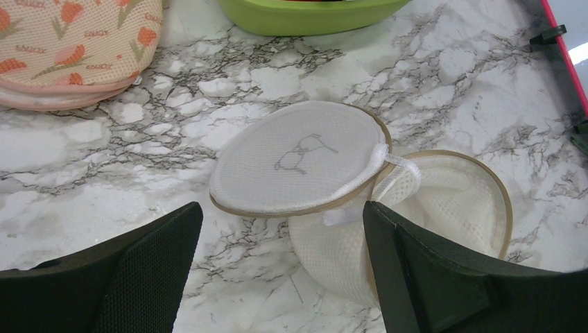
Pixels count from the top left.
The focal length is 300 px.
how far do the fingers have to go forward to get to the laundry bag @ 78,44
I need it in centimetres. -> 19.1 cm
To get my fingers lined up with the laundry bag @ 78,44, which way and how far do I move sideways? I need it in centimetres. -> Left: 19.7 cm
